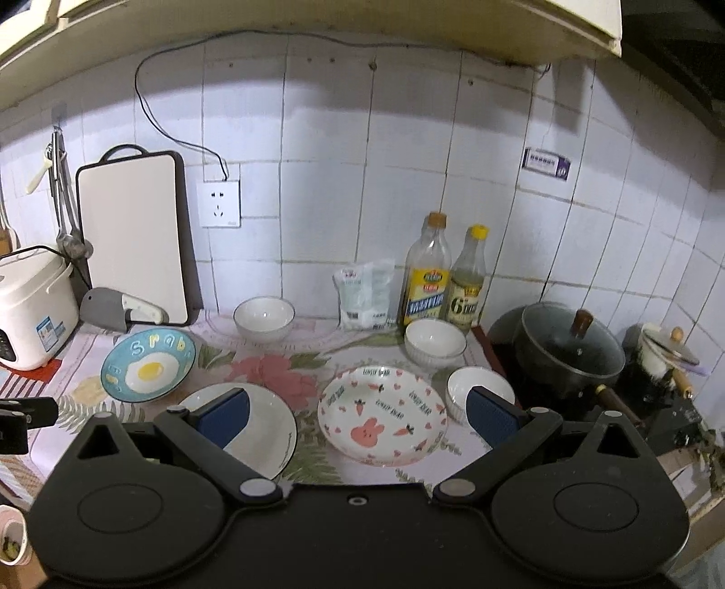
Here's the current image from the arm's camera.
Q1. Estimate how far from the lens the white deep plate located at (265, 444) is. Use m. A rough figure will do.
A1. It's roughly 0.45 m from the lens.

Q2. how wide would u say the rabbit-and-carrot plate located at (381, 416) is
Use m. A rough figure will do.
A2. I'd estimate 0.20 m.

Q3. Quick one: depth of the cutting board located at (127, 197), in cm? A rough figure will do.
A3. I'd estimate 52 cm.

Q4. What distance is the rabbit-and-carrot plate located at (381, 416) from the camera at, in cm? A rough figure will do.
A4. Roughly 52 cm from the viewpoint.

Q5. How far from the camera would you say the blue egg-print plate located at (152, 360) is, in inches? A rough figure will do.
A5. I'd estimate 22 in.

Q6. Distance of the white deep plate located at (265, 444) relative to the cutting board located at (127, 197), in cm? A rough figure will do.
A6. The distance is about 53 cm.

